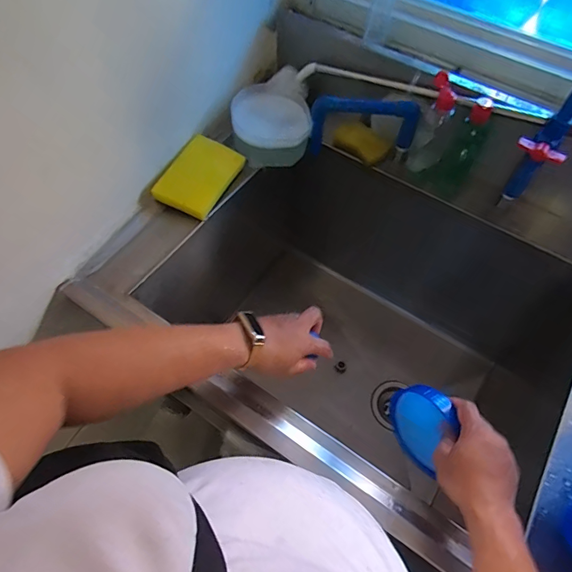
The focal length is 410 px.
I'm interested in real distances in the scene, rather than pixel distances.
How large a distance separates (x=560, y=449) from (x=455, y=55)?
66.0 centimetres

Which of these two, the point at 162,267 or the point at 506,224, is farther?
the point at 506,224

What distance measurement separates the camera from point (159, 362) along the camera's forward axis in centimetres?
38.0

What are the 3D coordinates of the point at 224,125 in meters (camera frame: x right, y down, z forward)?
(-0.119, -0.307, 0.782)

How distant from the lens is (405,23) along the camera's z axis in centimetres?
72.0

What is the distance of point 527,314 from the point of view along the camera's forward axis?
0.866m

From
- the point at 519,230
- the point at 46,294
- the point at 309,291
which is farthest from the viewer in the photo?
the point at 309,291

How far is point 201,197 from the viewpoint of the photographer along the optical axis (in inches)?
26.72

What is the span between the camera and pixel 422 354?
83.0 cm

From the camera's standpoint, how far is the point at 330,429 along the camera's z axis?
0.916 m

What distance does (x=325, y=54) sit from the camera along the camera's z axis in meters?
0.754

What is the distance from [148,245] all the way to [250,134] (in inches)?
10.21

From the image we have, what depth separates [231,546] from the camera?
247 mm

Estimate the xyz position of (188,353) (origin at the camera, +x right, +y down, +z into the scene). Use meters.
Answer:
(-0.099, 0.068, 0.409)

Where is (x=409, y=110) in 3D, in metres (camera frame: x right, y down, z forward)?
(0.204, -0.289, 0.675)

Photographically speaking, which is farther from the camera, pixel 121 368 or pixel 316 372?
pixel 316 372

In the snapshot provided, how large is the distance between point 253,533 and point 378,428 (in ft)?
2.078

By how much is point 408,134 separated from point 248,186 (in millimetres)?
300

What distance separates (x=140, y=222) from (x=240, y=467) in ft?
1.474

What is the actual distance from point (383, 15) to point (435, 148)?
0.243 metres

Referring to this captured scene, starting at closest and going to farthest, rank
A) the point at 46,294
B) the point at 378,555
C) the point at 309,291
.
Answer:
1. the point at 378,555
2. the point at 46,294
3. the point at 309,291

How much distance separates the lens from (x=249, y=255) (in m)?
1.014

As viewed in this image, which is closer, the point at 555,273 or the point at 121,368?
the point at 121,368
